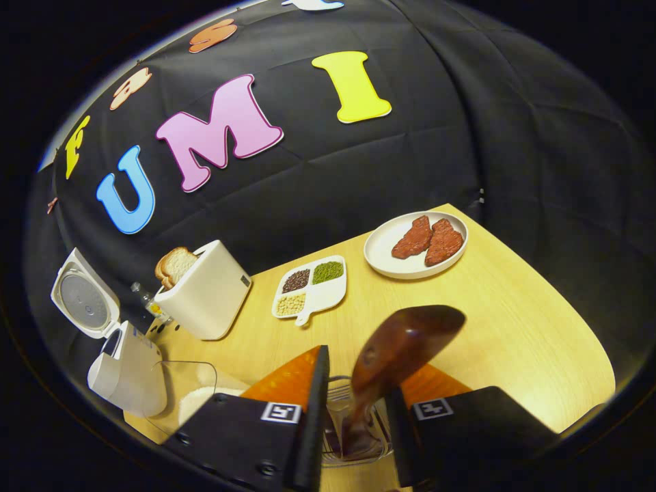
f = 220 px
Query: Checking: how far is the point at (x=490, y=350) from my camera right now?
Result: It's roughly 0.174 m from the lens.
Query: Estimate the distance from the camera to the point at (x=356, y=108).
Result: 0.501 m or so.
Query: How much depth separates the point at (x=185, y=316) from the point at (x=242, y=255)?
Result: The point at (x=242, y=255) is 0.311 m farther back.
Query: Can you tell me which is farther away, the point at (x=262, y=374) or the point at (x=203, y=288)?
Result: The farther one is the point at (x=203, y=288).
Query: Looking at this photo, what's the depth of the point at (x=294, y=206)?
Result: Roughly 0.624 m from the viewpoint.
